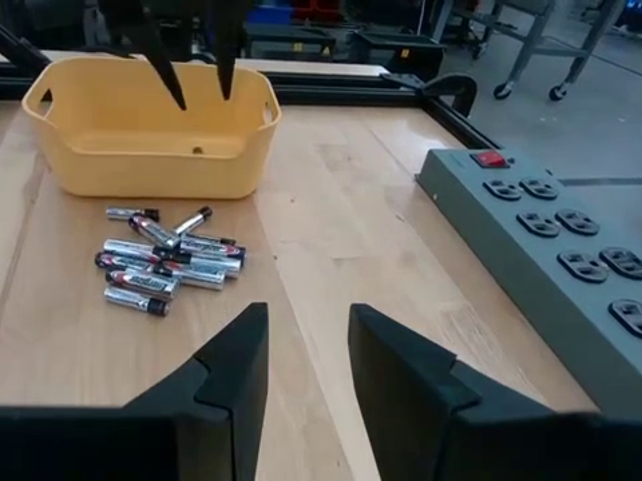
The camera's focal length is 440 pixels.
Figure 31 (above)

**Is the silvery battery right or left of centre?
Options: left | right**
left

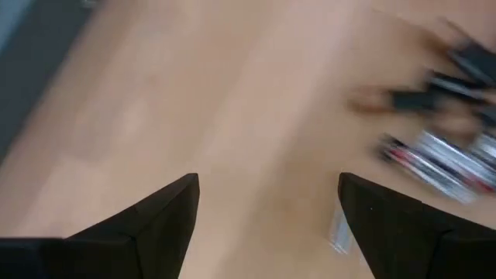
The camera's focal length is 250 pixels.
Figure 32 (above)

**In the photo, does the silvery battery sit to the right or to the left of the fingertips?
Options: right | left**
right

